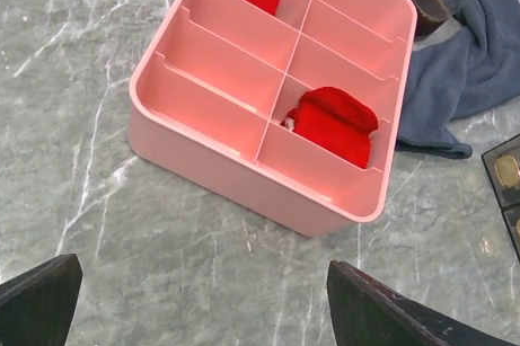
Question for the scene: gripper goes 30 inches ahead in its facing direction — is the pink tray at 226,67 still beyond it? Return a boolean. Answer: false
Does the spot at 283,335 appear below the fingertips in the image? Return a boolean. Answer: true
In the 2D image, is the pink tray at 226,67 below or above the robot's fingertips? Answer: above
